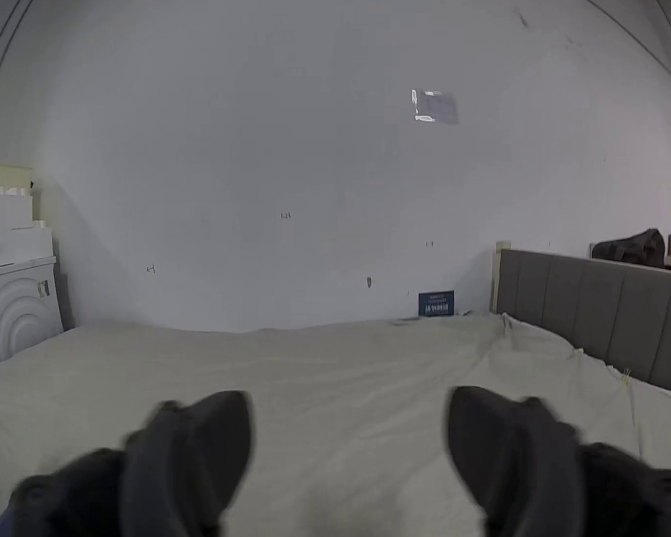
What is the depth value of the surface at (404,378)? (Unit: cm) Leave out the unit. 67.0
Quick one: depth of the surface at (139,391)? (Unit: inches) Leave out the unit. 22.6
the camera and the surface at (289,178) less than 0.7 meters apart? No
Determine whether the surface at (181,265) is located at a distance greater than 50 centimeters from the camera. Yes
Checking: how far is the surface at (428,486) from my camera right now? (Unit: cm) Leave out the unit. 33.7
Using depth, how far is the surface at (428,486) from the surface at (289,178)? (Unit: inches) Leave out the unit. 42.9
